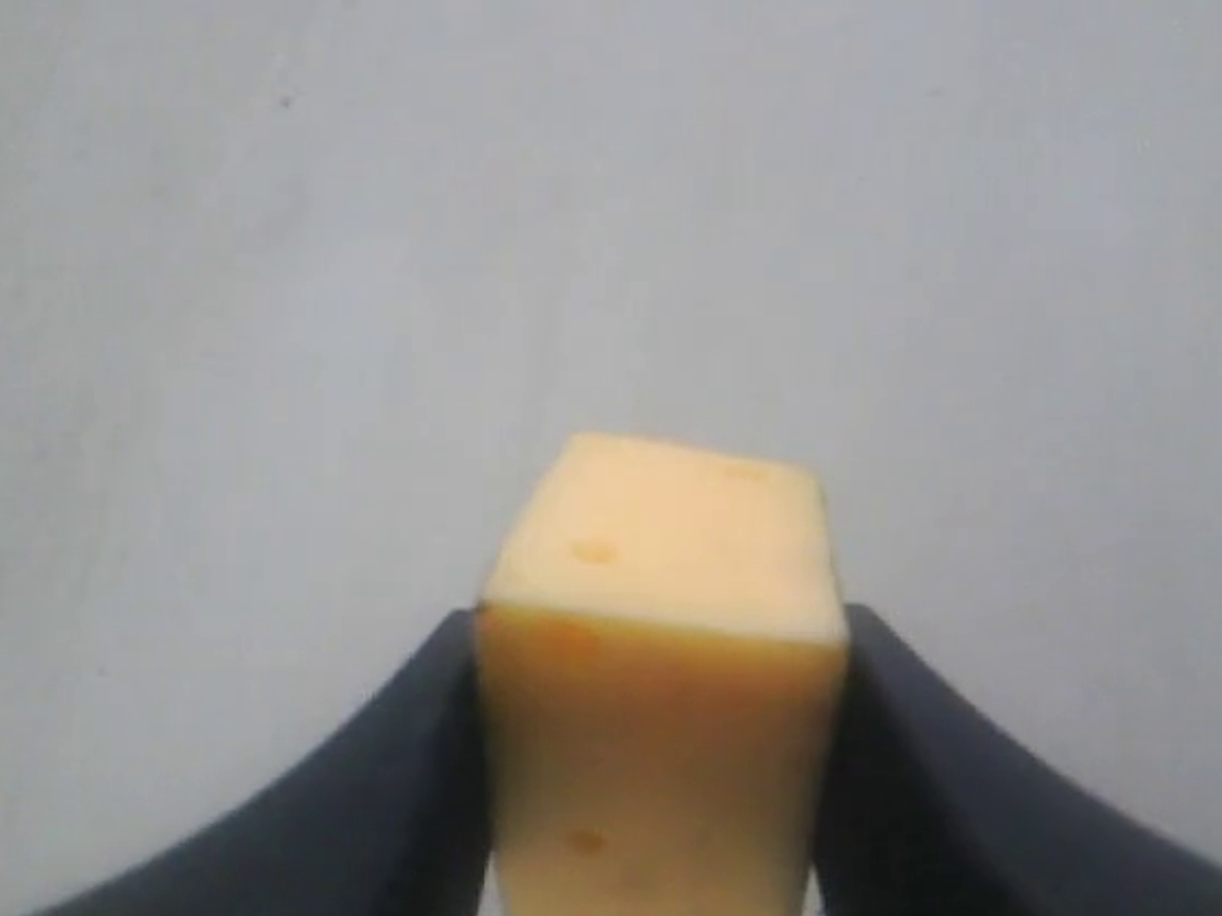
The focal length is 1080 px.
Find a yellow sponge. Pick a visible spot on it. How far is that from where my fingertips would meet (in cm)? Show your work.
Where the fingertips would meet: pixel (669, 768), depth ≈ 12.0 cm
Yellow sponge: pixel (659, 837), depth ≈ 10.8 cm
Forward = object depth − fingertip depth = 10.8 − 12.0 = -1.2 cm
Right of the fingertips ≈ -0.1 cm
Down from the fingertips ≈ 0.4 cm
Straight-line distance = √(forward² + right² + down²) = √((-1.2)² + (-0.1)² + 0.4²) = 1.3 cm
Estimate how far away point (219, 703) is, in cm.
22.1
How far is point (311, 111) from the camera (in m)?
0.248
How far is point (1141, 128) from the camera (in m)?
0.274
